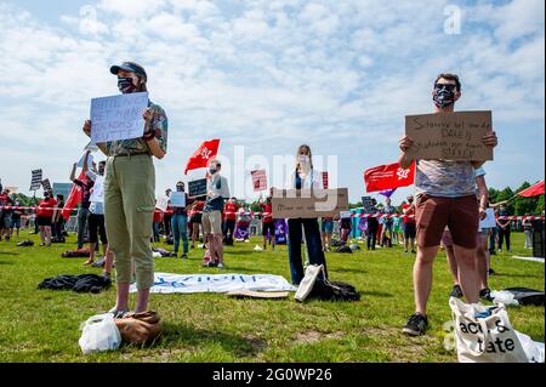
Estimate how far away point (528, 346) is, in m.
3.10
